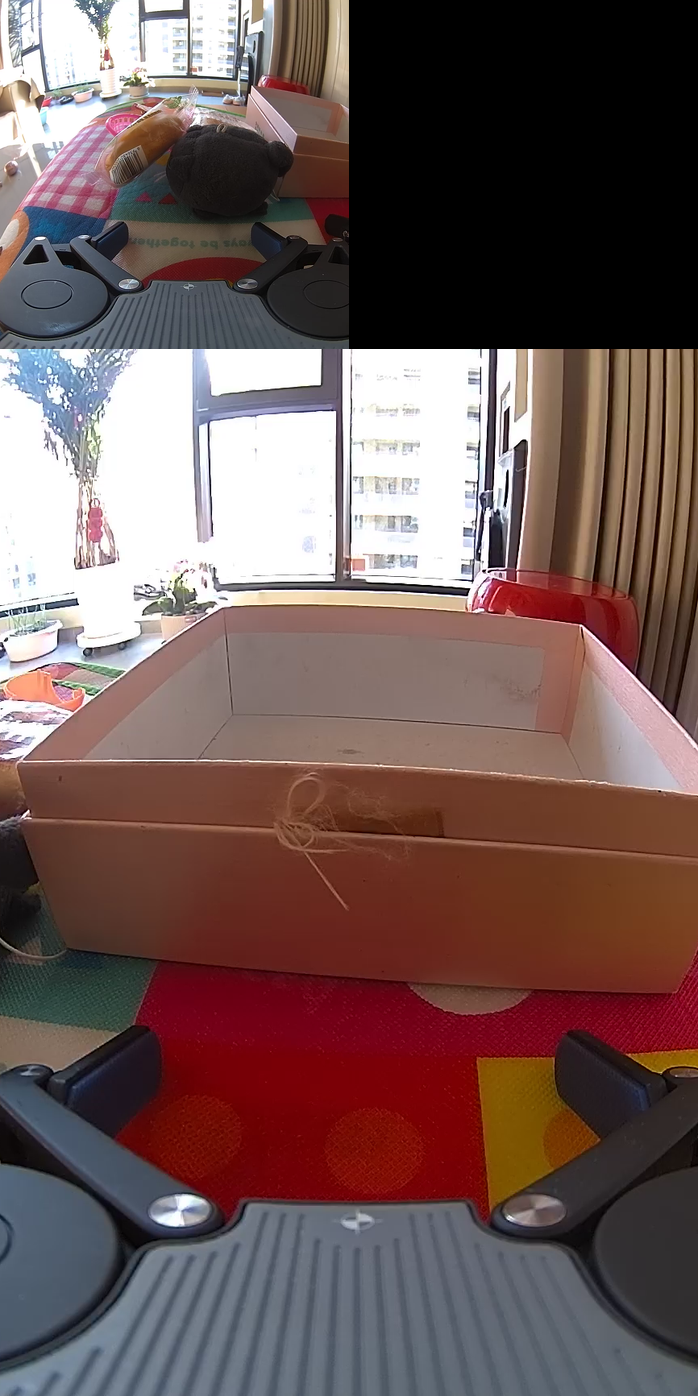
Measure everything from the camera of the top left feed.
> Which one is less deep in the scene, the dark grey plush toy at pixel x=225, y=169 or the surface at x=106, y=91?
The nearer to the camera, of the dark grey plush toy at pixel x=225, y=169 and the surface at x=106, y=91, is the dark grey plush toy at pixel x=225, y=169.
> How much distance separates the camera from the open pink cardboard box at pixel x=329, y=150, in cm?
The z-distance from the camera to the open pink cardboard box at pixel x=329, y=150 is 13.7cm.
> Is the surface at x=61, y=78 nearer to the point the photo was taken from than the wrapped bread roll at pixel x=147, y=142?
no
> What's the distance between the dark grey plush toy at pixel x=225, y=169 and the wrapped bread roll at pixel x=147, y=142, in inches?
The vector from the dark grey plush toy at pixel x=225, y=169 to the wrapped bread roll at pixel x=147, y=142 has a length of 2.3in.
